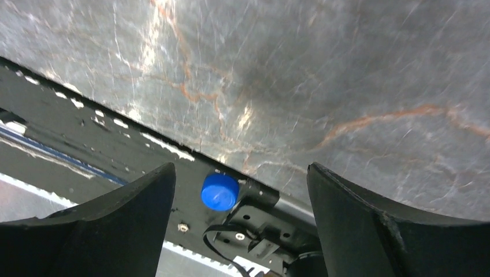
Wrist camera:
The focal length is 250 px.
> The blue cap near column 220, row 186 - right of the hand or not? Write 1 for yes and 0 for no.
0
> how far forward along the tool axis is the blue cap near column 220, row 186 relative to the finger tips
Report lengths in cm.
1.4 centimetres
